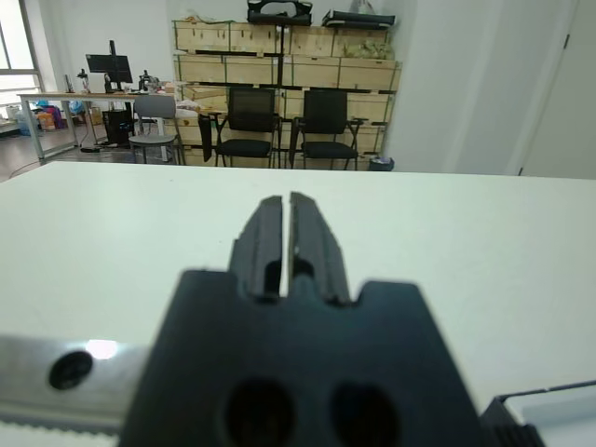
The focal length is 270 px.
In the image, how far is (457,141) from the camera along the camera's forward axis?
95.59 inches

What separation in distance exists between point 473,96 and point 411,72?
1.806 ft

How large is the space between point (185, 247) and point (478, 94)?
9.268 feet

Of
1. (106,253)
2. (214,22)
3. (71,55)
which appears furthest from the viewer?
(71,55)

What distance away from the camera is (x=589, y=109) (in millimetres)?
1755

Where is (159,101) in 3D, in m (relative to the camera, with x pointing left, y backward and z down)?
(1.088, -2.450, -1.107)

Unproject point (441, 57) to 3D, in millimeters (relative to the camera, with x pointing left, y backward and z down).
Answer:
(-1323, -2252, -1386)

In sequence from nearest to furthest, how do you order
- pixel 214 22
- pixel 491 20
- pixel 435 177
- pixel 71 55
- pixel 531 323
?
pixel 531 323 → pixel 435 177 → pixel 491 20 → pixel 214 22 → pixel 71 55

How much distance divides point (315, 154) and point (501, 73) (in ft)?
5.278

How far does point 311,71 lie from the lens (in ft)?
8.541

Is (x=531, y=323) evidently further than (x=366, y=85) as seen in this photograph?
No

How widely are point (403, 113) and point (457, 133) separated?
19.50 inches

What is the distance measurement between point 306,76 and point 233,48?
776 mm

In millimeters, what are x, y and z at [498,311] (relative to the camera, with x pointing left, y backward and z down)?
(-197, -248, 79)

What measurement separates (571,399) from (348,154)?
91.56 inches

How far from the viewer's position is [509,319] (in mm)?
238

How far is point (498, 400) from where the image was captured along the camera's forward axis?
0.158 metres

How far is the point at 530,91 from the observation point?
2148 mm

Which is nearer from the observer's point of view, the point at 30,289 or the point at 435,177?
the point at 30,289

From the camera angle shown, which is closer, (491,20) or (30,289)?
(30,289)

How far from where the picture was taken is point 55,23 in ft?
10.585

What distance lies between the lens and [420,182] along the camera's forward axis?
23.04 inches

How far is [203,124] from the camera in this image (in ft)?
8.053
